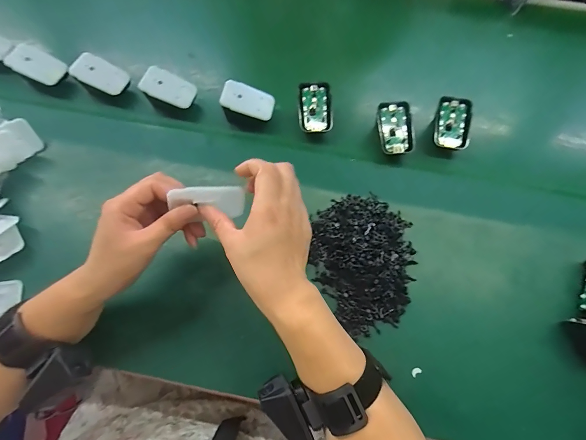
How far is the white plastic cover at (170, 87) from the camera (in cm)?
44.3
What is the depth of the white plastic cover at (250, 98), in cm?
43.2
